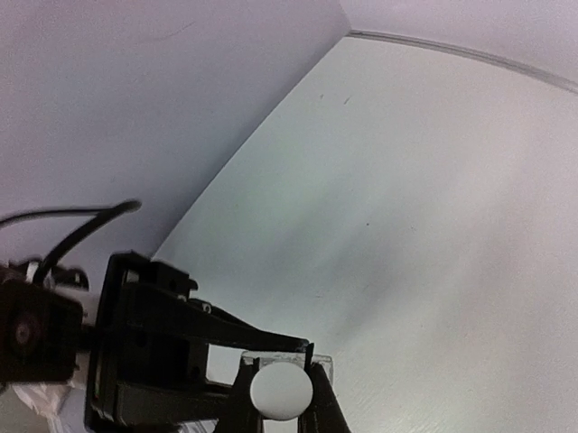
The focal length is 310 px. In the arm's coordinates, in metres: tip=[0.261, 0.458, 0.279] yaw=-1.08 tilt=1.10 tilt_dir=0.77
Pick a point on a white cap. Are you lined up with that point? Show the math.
White cap: at (281, 391)
Going straight down, the gripper lands at: (402, 378)
Gap right in the picture ≈ 0.010 m, ignoring height (the point only appears left of the landing spot because of the viewpoint)
Gap up in the picture ≈ -0.007 m
Picture right, in the arm's axes = (cos(yaw), sin(yaw)) = (cos(-1.08), sin(-1.08)) = (0.471, -0.882)
Picture up, in the arm's axes = (-sin(yaw), cos(yaw)) = (0.882, 0.471)
Move = gap right × picture right + gap up × picture up = 0.010 × (0.471, -0.882) + (-0.007) × (0.882, 0.471) = (-0.001, -0.012) m
Target = tip + move = (0.261, 0.458) + (-0.001, -0.012) = (0.260, 0.446) m
Length of the move = √((-0.001)² + (-0.012)²) = 0.012 m
Lined up (within 0.02 m)? 0.012 < 0.02, so yes
